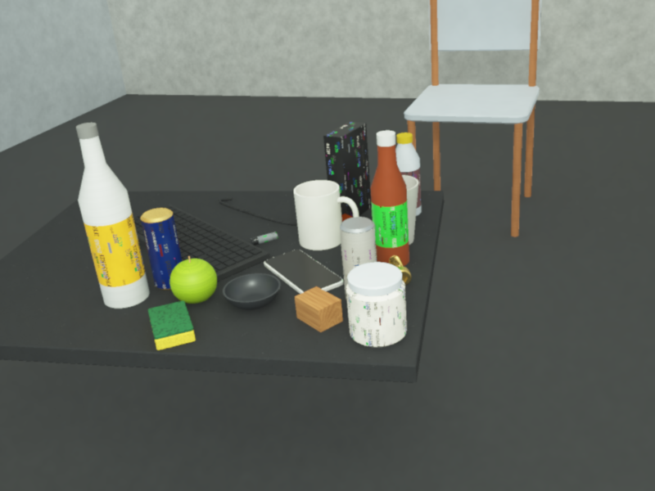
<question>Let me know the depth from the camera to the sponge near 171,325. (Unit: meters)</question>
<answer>1.09 meters</answer>
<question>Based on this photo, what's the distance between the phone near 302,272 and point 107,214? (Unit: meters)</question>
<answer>0.33 meters</answer>
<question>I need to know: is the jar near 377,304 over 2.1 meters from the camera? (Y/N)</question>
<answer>N</answer>
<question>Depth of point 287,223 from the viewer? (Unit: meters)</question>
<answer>1.44 meters</answer>
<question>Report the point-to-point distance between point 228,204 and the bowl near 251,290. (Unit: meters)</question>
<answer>0.41 meters</answer>
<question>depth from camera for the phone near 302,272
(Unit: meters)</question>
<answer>1.24 meters</answer>
